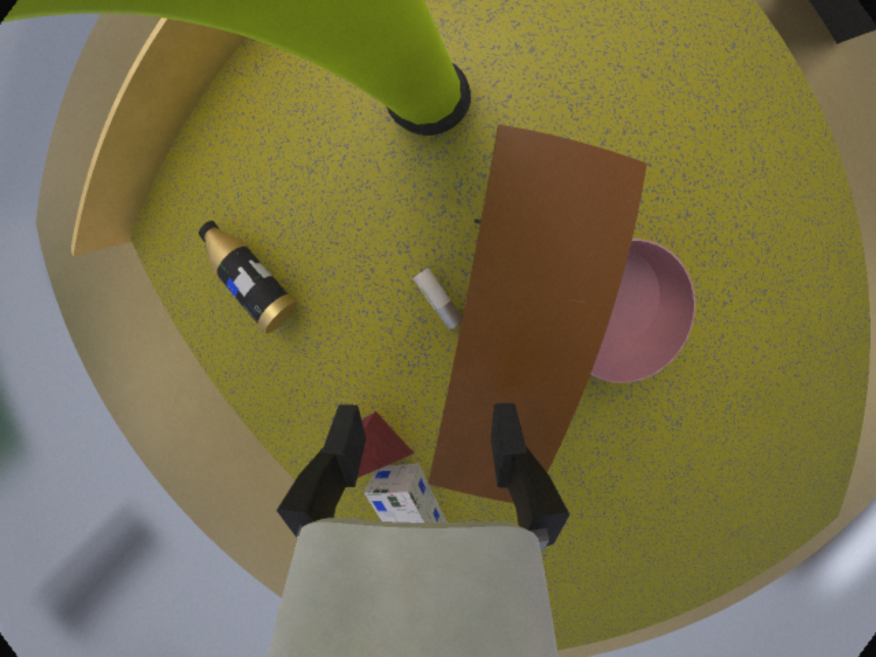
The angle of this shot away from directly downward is 23°.
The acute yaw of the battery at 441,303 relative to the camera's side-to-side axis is 55°.
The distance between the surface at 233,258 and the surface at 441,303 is 272 mm.
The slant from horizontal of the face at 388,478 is 90°.
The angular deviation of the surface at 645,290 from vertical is 90°.
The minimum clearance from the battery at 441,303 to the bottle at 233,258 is 160 mm.
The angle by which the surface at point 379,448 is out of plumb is 0°.
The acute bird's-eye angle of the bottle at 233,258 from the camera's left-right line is 45°.
